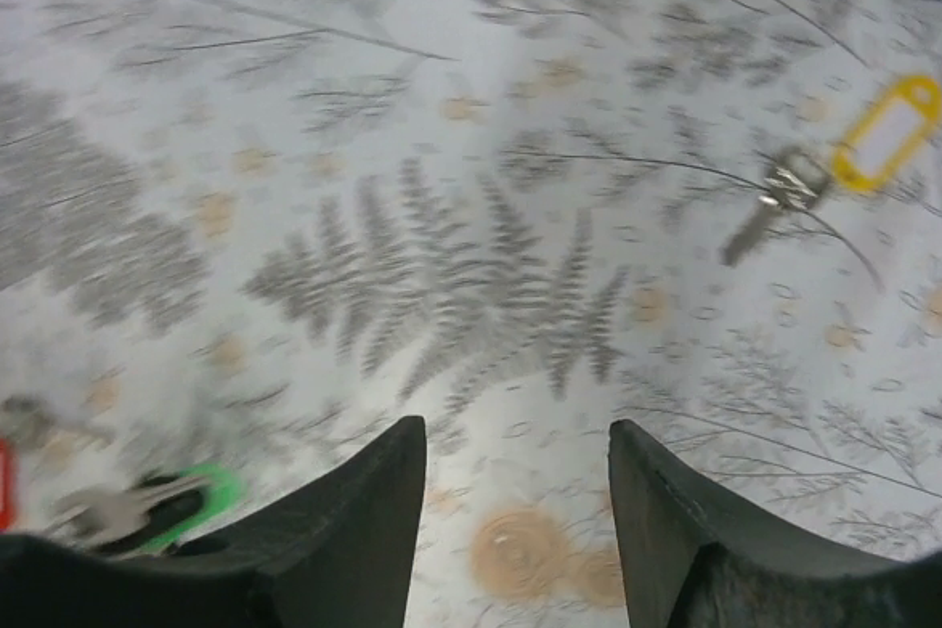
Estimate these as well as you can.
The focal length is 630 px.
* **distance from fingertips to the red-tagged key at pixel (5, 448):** 0.265m
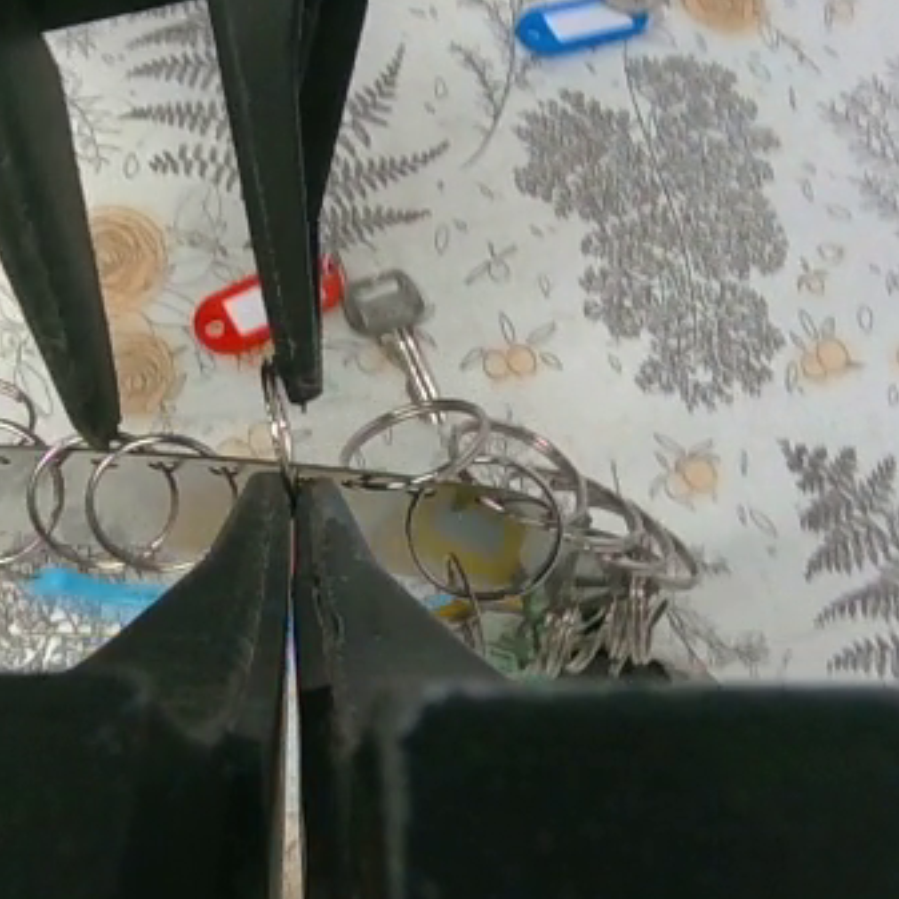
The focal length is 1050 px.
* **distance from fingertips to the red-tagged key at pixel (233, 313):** 0.178m
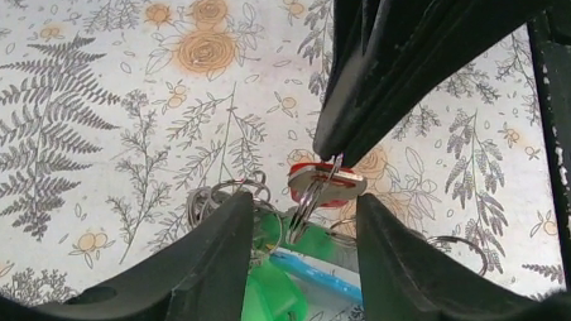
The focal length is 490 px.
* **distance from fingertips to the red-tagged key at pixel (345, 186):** 0.017m
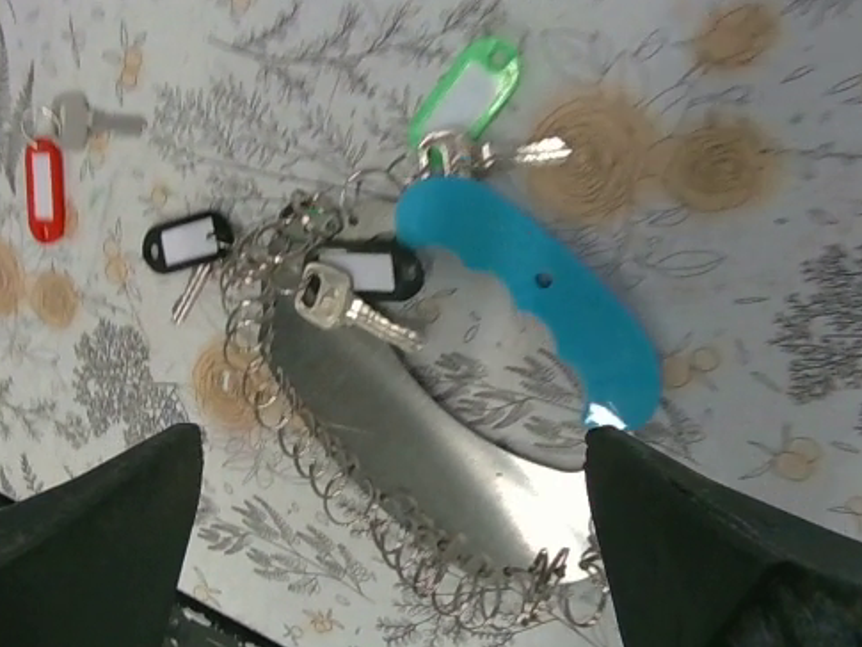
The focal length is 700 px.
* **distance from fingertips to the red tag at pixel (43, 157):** 0.258m
